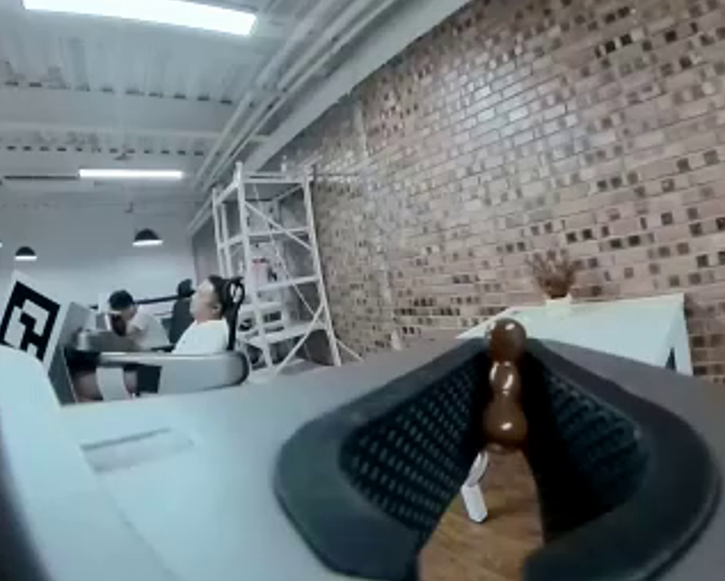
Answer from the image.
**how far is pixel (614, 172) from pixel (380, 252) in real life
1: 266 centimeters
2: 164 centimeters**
2

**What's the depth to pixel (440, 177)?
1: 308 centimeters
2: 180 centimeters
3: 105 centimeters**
2

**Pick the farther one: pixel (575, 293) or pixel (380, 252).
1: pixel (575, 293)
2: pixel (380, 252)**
2

